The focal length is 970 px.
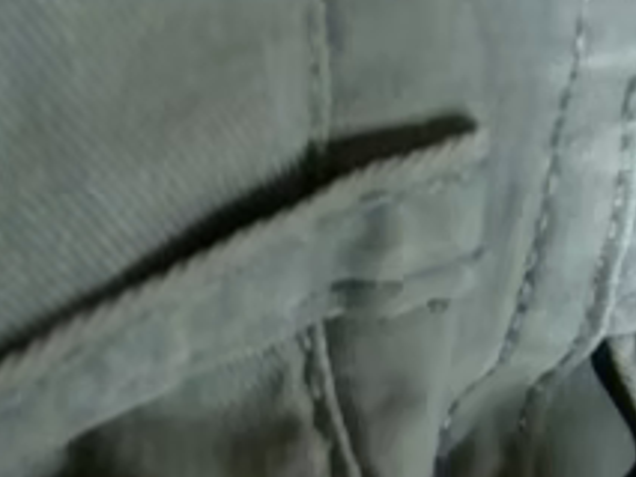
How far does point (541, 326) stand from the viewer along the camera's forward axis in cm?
11.6

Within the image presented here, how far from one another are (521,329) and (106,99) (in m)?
0.058

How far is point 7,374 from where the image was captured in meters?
0.076

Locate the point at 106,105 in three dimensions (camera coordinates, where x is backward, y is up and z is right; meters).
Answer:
(-0.078, 0.011, -0.017)

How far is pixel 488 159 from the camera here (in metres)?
0.106

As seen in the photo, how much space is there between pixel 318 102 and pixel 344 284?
17 millimetres

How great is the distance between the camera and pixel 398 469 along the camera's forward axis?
95mm

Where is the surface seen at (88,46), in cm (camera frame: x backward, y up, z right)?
(-7.6, 1.5, -1.8)

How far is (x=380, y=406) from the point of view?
0.095 metres

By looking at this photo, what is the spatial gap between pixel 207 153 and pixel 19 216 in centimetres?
1.8

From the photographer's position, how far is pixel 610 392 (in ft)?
0.416

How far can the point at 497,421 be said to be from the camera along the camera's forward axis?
12.0 cm

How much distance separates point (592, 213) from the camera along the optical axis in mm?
117

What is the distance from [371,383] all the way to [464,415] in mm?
25

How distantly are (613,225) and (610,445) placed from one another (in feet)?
0.093

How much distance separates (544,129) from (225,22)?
0.139 feet

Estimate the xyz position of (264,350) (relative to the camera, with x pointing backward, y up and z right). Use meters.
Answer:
(-0.091, -0.011, -0.005)

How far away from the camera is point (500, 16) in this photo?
10.5 cm
